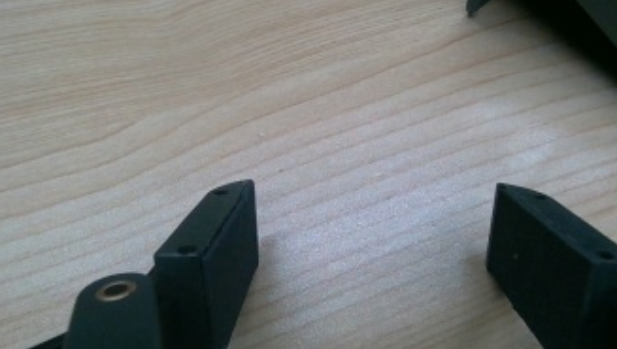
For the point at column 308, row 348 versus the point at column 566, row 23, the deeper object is the point at column 566, row 23.
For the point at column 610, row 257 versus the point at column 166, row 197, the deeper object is the point at column 166, row 197.
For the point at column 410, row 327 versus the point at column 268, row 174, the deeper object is the point at column 268, row 174.
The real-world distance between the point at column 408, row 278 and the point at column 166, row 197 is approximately 72 mm.
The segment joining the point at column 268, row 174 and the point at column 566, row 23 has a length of 129 mm.
